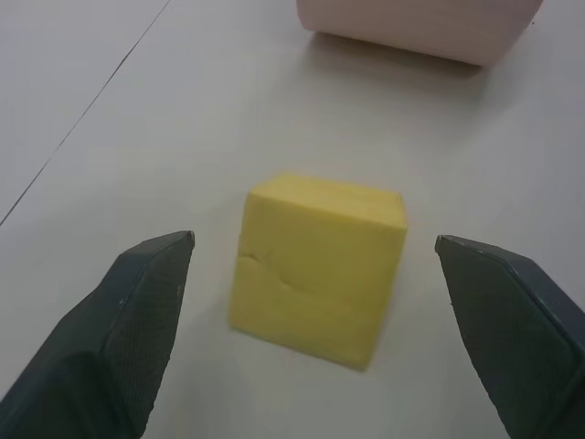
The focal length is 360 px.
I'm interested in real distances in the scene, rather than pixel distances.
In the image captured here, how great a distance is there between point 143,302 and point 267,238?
45mm

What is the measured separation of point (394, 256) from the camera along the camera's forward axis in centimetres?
9.7

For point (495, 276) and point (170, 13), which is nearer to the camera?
point (495, 276)

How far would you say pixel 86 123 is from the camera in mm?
191

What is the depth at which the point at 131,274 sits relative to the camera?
0.224 ft

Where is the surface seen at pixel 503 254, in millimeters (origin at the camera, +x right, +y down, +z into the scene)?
(45, 7, 76)

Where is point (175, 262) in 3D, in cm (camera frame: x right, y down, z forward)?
(-2.8, 1.0, 8.7)

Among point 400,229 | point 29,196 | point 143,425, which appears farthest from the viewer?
point 29,196

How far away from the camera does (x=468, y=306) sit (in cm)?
8.4

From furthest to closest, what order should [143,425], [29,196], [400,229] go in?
[29,196], [400,229], [143,425]

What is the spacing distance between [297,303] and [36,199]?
144 millimetres

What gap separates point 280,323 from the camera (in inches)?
4.30

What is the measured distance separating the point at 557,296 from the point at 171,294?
0.08m

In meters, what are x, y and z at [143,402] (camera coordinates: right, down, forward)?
(-0.028, 0.034, 0.067)

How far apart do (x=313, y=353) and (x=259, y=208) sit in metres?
0.05

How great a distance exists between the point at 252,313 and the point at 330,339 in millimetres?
25

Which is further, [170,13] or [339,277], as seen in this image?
[170,13]

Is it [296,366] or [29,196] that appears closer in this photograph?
[296,366]

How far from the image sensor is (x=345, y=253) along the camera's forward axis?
0.10 metres

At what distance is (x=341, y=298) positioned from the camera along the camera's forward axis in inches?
4.04

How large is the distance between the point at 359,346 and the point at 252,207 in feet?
0.17

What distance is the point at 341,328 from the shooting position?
105 mm

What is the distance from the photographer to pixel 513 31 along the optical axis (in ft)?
0.43
